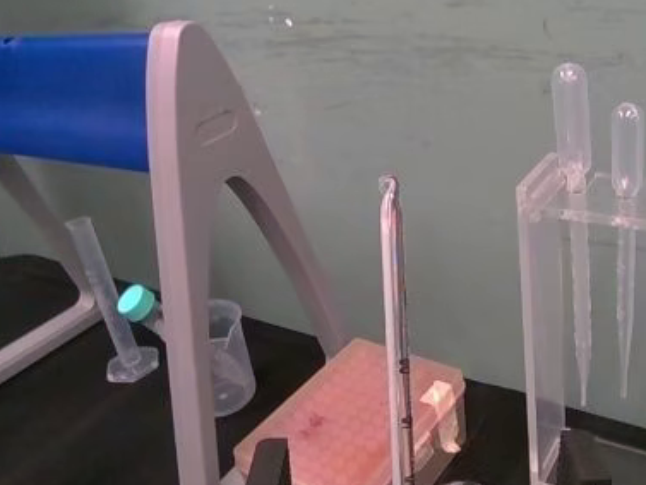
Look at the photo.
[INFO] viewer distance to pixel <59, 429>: 51.5 centimeters
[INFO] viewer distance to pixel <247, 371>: 49.3 centimeters
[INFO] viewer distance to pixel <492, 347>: 79.1 centimeters
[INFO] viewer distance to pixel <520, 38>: 59.8 centimeters
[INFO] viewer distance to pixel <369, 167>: 78.4 centimeters
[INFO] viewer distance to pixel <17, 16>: 108.4 centimeters
